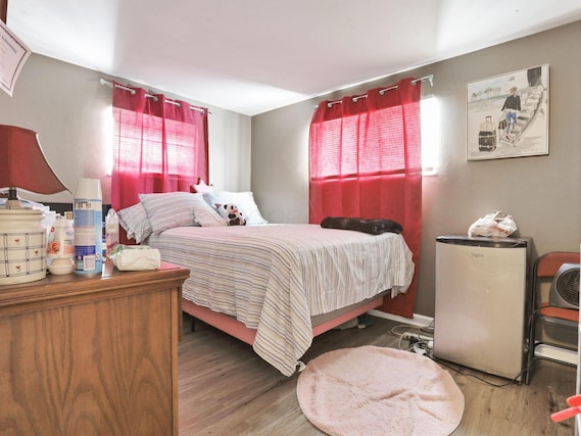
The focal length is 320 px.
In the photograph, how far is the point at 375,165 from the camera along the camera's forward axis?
2.96 meters

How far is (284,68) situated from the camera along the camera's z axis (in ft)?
9.33

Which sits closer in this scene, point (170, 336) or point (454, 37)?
point (170, 336)

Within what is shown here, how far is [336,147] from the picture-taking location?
10.7ft

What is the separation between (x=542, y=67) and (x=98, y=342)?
2917mm

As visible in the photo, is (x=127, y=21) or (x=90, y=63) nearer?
(x=127, y=21)

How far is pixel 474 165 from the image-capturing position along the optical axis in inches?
97.2

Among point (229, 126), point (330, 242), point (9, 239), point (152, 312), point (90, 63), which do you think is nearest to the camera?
point (9, 239)

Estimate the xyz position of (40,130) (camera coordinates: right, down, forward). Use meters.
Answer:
(-2.06, -0.72, 2.63)

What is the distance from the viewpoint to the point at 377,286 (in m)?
2.35

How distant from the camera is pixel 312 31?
2.22 meters

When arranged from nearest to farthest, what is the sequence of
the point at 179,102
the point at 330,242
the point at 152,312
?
the point at 152,312 → the point at 330,242 → the point at 179,102

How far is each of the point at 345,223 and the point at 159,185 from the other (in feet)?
6.47

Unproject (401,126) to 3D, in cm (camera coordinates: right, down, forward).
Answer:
(99, -82, 279)

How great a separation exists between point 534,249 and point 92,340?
2.62 metres

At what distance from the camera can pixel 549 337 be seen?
216cm

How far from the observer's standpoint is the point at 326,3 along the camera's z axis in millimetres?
1917

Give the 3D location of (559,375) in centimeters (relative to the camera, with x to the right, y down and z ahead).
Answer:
(164, 96, 190)

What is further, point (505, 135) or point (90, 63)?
point (90, 63)

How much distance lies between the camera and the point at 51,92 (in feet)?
8.82

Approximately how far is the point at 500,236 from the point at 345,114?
1769 mm

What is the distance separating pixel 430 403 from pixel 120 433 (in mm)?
1410

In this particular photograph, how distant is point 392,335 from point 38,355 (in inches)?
92.0
